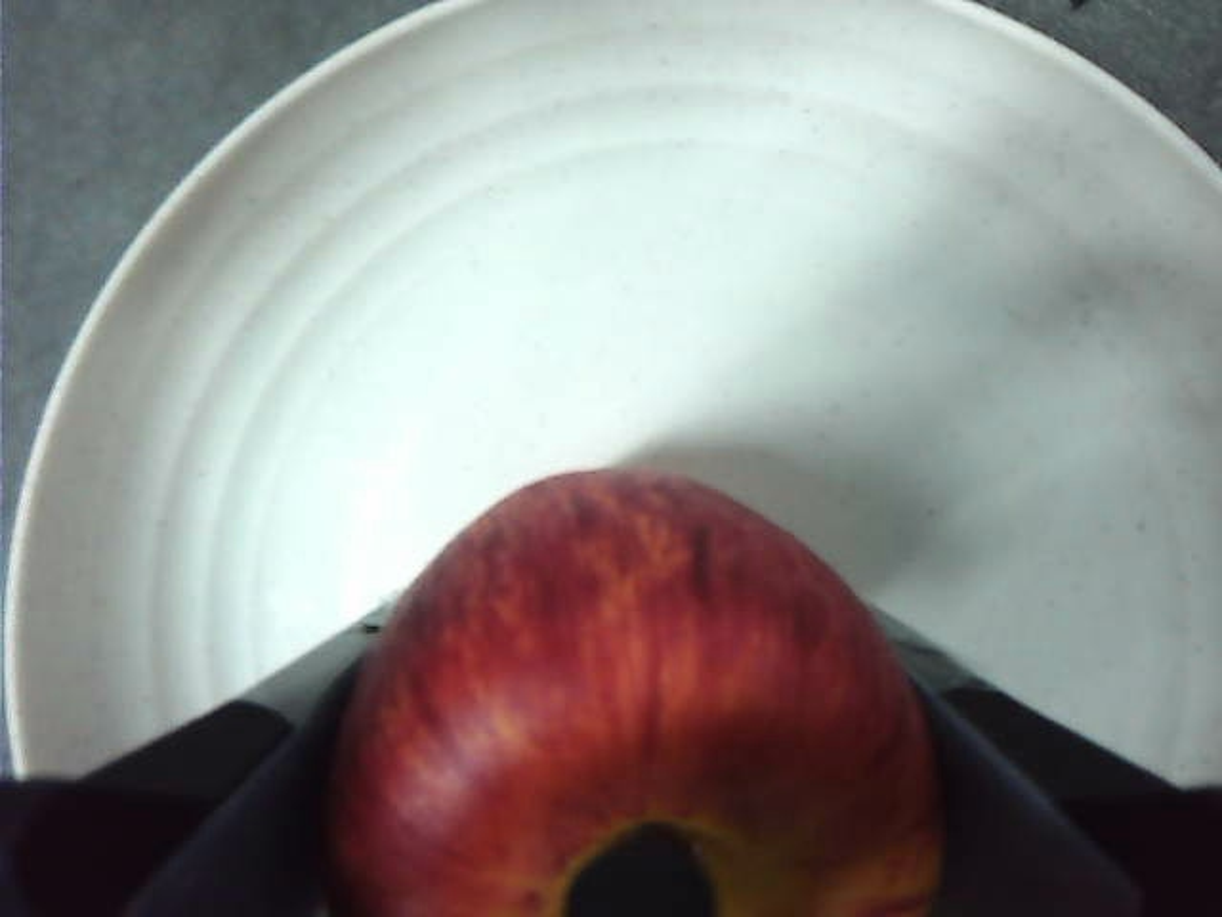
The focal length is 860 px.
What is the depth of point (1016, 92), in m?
0.128
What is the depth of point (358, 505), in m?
0.148
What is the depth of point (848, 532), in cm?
14.1
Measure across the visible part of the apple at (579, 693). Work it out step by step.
True size ≈ 5.9 cm
Edge pixels: (354, 693), (915, 693)
Apparent size = 915 - 354 = 561 px
